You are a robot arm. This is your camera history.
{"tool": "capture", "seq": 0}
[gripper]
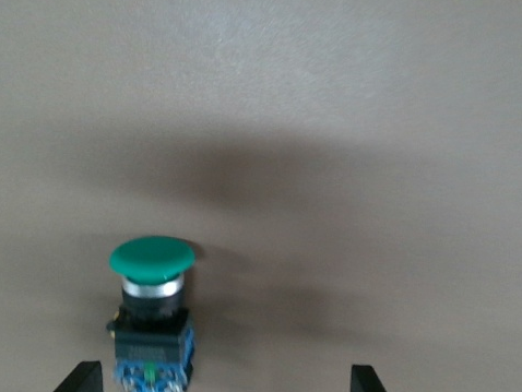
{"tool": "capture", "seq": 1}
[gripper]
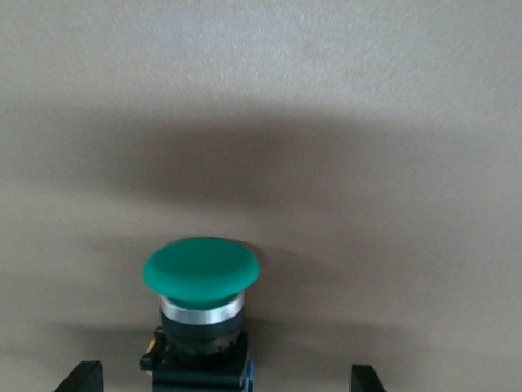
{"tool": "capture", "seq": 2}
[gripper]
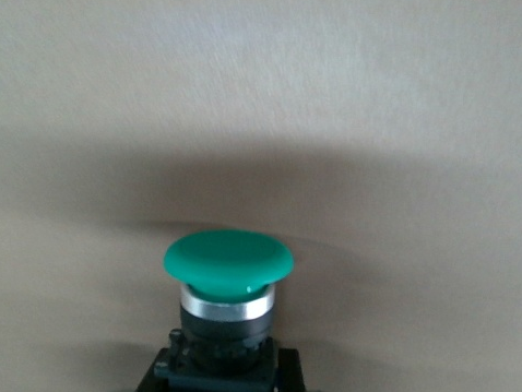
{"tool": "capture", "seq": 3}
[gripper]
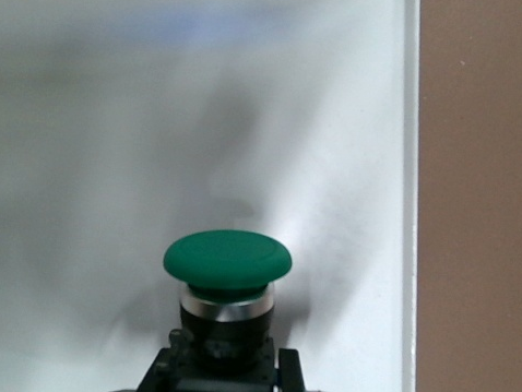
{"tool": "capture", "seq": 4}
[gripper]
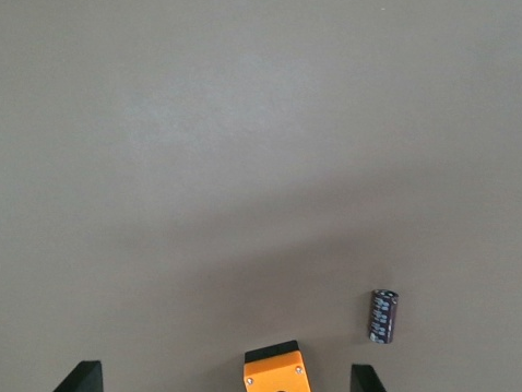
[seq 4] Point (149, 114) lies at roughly 50.3 cm from the camera.
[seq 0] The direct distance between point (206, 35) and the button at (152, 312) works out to 12.9 cm.
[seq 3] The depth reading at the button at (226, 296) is 12.5 cm.
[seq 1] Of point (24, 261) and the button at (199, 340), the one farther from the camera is point (24, 261).
